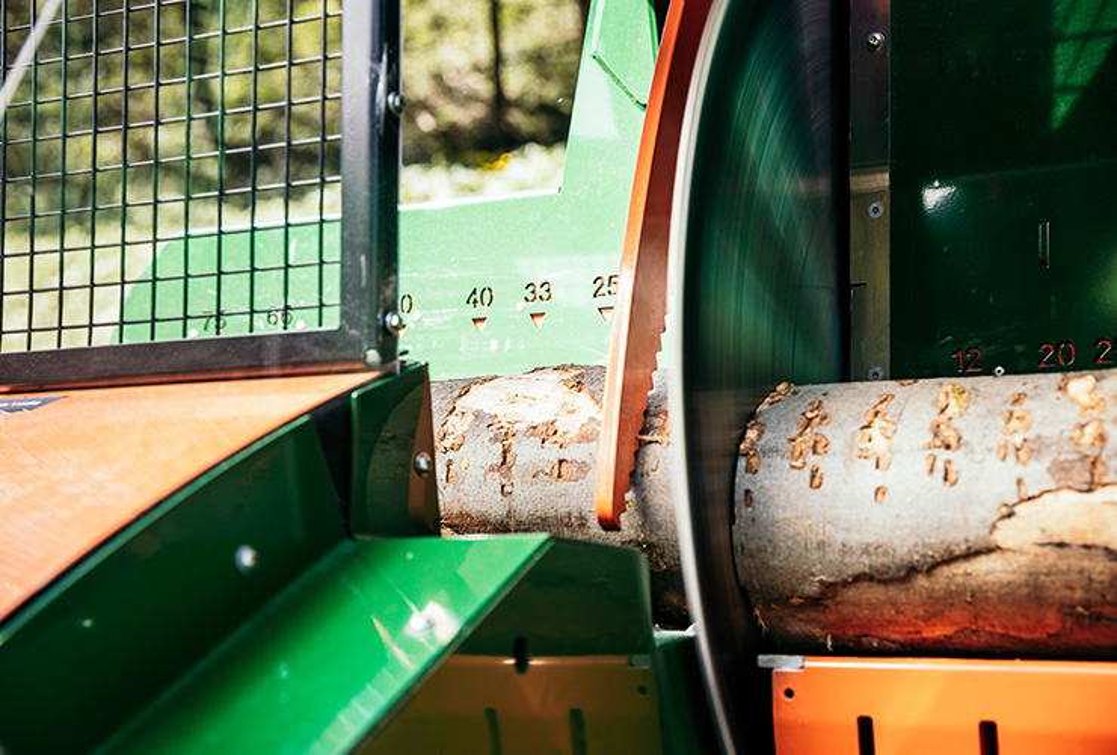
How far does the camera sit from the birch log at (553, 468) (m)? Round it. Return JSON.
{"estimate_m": 1.7}
